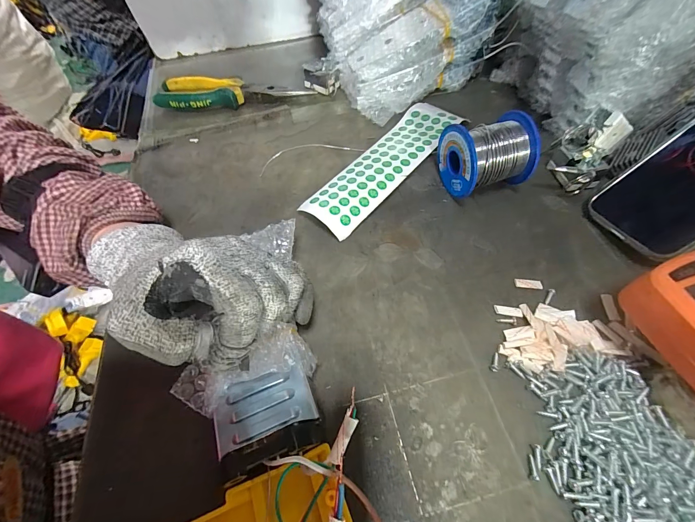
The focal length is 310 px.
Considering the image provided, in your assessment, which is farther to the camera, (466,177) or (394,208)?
(394,208)

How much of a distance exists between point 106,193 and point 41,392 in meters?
0.20

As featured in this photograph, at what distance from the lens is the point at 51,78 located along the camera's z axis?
1.58 meters

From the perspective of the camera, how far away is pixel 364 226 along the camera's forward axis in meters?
0.28

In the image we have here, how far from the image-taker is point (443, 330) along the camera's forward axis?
0.23m

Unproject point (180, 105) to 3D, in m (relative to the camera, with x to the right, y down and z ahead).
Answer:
(-0.205, -0.192, 0.381)

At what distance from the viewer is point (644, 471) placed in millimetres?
175

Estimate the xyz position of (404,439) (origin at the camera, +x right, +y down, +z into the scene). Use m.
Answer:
(0.036, 0.114, 0.199)

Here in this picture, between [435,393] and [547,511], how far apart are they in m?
0.08

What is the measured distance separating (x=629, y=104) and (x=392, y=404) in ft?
1.11

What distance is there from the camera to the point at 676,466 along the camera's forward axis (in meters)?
0.17

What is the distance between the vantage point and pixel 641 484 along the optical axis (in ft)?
0.56

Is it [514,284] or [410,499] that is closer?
[410,499]

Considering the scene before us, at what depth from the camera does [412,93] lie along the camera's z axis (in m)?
0.35

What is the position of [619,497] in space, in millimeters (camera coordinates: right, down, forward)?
(150, 130, 171)

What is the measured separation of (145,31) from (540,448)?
2.123 ft

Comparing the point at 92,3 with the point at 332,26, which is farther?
the point at 92,3

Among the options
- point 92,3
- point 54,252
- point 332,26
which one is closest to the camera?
point 54,252

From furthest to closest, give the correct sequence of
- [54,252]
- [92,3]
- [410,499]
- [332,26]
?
[92,3]
[332,26]
[54,252]
[410,499]

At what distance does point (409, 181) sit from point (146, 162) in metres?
0.29

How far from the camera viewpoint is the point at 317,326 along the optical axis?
0.787 ft

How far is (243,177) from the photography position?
0.33m

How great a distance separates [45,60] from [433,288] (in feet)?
7.43
